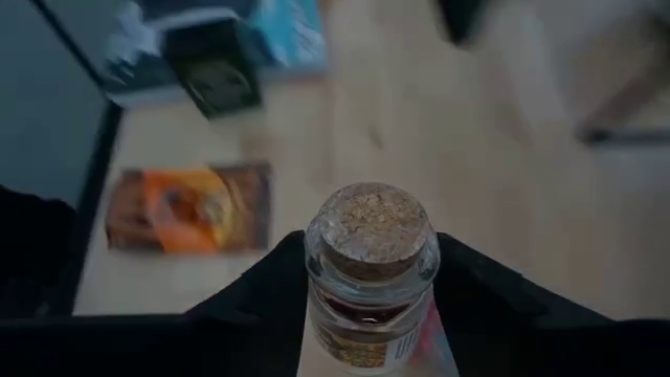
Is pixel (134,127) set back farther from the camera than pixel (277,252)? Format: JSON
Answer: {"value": true}
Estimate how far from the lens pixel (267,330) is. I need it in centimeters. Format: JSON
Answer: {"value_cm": 6.0}
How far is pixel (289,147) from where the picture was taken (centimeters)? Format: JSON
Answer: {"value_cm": 30.5}
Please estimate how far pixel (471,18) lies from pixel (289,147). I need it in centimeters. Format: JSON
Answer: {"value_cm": 18.3}
